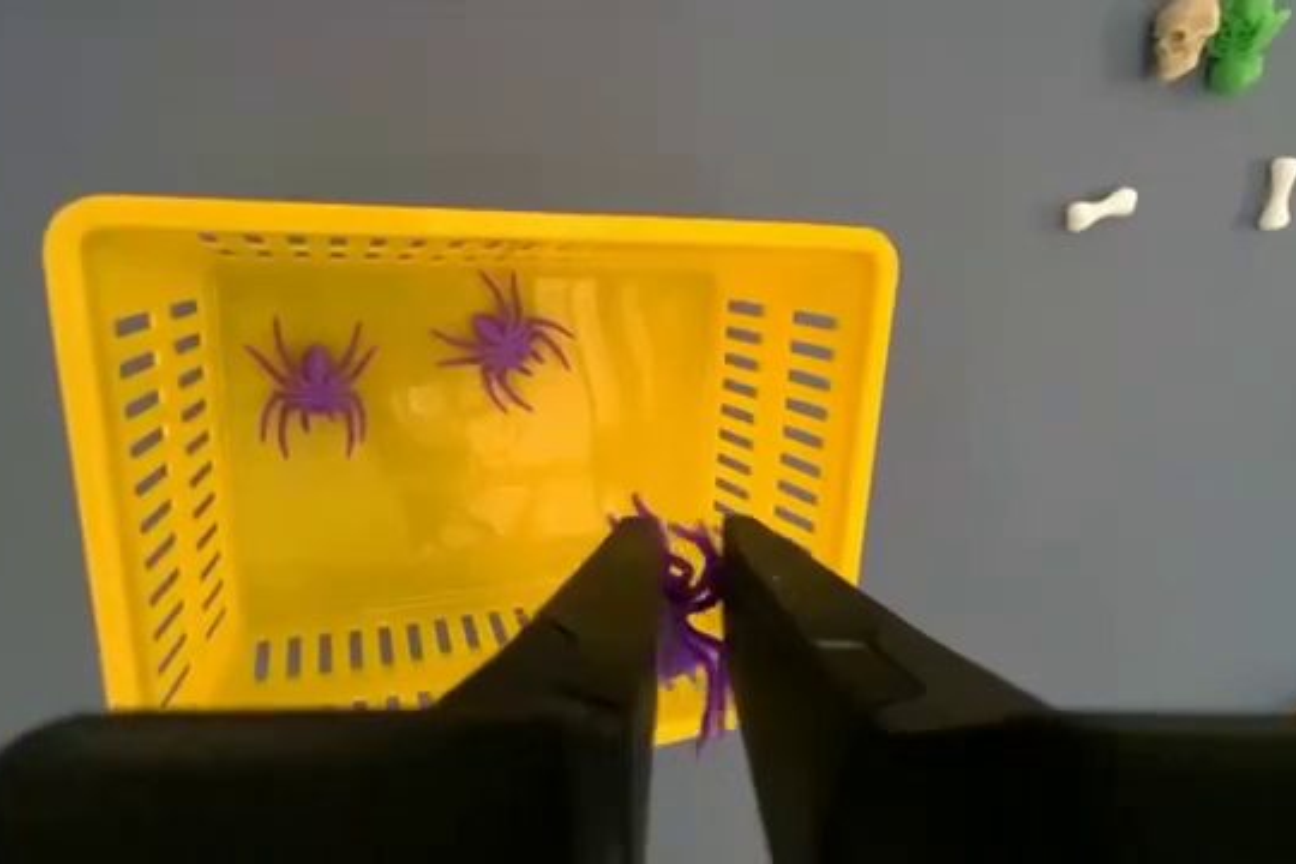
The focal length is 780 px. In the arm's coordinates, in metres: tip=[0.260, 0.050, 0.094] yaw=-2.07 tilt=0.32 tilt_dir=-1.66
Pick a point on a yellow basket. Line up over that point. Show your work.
Yellow basket: pixel (471, 445)
Spot straight below the gripper: (540, 413)
Offset right in the image ~ -0.019 m
Offset up in the image ~ -0.007 m
Image right, in the arm's axes = (cos(yaw), sin(yaw)) = (cos(-2.07), sin(-2.07)) = (-0.479, -0.878)
Image up, in the arm's axes = (-sin(yaw), cos(yaw)) = (0.878, -0.479)
Move = offset right * image right + offset up * image up = -0.019 * (-0.479, -0.878) + (-0.007) * (0.878, -0.479) = (0.003, 0.020) m
Target = tip + move = (0.260, 0.050) + (0.003, 0.020) = (0.263, 0.070) m
Length of the move = sqrt(0.003**2 + 0.020**2) = 0.02022 m
Lined up to begin with (within 0.02 m)? 0.02022 >= 0.02, so no
